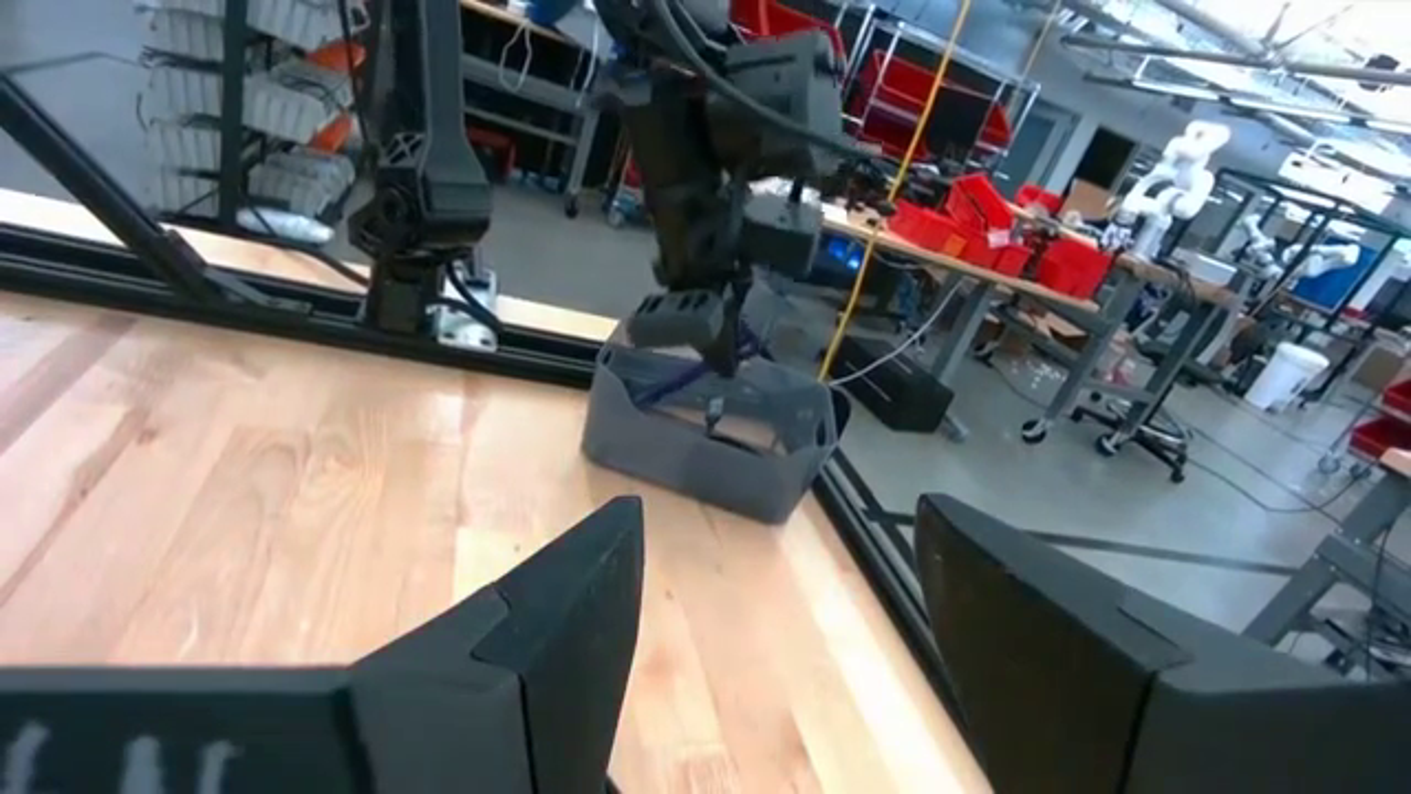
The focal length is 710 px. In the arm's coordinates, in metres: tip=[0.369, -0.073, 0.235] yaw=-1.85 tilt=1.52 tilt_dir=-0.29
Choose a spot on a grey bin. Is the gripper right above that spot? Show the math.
Grey bin: pixel (746, 473)
Where the gripper would land: below the image
Offset right in the image: about 0.077 m
Offset up in the image: about 0.370 m
Image right, in the arm's axes = (cos(yaw), sin(yaw)) = (cos(-1.85), sin(-1.85)) = (-0.276, -0.961)
Image up, in the arm's axes = (-sin(yaw), cos(yaw)) = (0.961, -0.276)
Move = offset right * image right + offset up * image up = 0.077 * (-0.276, -0.961) + 0.370 * (0.961, -0.276) = (0.334, -0.176) m
Target = tip + move = (0.369, -0.073) + (0.334, -0.176) = (0.703, -0.249) m
Length of the move = sqrt(0.334^2 + (-0.176)^2) = 0.378 m
Lined up (within 0.02 m)? 0.378 >= 0.02, so no
